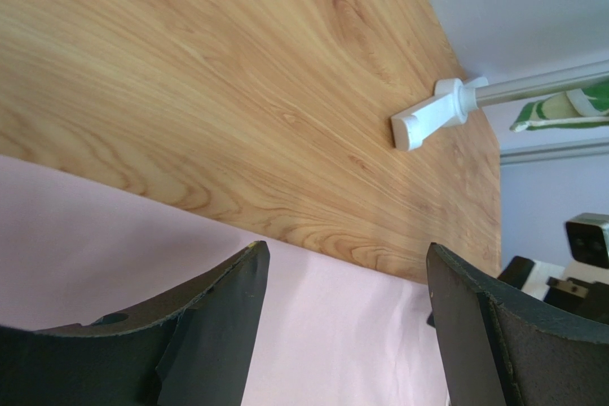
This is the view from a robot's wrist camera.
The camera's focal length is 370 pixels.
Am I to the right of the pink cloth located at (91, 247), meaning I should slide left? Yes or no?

yes

